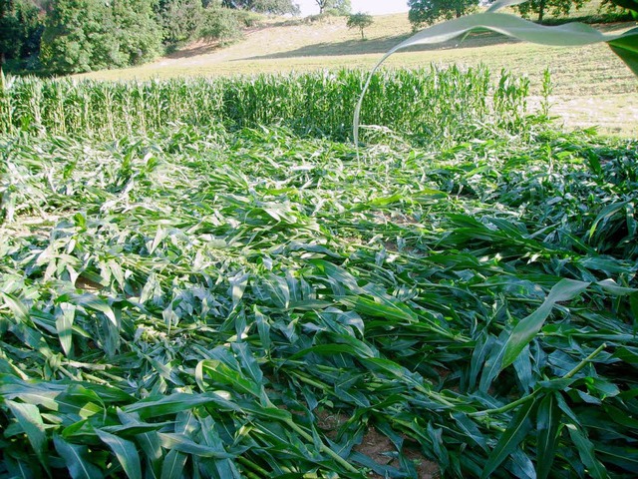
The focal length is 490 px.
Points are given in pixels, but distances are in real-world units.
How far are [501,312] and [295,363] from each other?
111 cm

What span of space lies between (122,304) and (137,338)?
8.5 inches

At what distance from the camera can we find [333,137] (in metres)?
8.80

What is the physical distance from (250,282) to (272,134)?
5338mm

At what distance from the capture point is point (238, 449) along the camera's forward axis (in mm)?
1576

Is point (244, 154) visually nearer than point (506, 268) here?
No

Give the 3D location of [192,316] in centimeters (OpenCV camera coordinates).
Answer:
(-66, 41, 256)

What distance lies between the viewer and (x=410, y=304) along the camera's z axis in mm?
2604

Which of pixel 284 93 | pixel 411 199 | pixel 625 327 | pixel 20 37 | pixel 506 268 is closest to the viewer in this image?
pixel 625 327

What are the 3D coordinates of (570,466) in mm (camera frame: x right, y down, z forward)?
(871, 784, 1680)

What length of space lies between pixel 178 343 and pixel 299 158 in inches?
164

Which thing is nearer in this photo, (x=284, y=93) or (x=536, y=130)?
(x=536, y=130)

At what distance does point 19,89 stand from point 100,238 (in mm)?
6590

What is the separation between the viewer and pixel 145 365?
217cm

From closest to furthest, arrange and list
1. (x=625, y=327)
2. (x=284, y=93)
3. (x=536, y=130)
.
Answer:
1. (x=625, y=327)
2. (x=536, y=130)
3. (x=284, y=93)

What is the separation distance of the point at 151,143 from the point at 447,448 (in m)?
6.04

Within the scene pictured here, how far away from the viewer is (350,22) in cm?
4203

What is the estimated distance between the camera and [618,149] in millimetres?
5656

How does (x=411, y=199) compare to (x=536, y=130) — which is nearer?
(x=411, y=199)

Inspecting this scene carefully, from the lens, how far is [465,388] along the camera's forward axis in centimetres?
217

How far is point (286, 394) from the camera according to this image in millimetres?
2059

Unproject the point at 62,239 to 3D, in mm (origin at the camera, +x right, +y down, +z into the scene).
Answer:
(-1759, -3, 3328)

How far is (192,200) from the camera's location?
462cm
